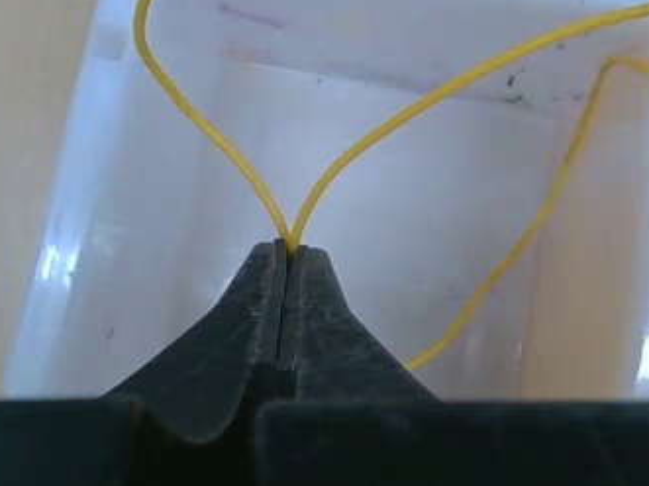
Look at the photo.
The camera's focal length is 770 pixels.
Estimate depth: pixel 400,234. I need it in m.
0.218 m

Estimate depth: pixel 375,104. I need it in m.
0.220 m

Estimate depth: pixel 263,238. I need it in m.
0.219 m

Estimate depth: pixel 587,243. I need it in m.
0.173 m

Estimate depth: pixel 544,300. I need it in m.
0.205 m

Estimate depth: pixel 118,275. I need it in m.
0.172 m

